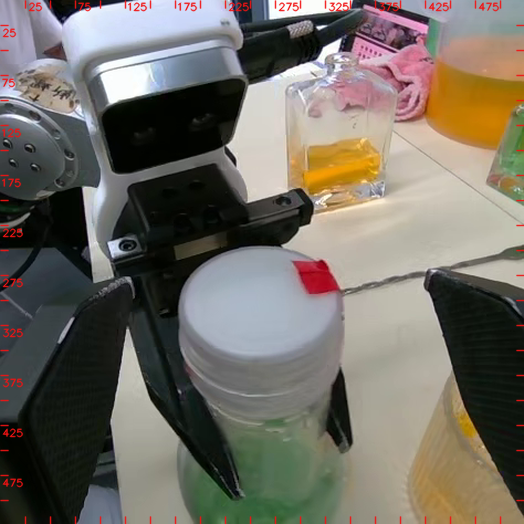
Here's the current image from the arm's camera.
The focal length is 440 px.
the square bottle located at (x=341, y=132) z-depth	16 inches.
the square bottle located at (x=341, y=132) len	6 inches.
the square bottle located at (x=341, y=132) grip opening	4 inches.
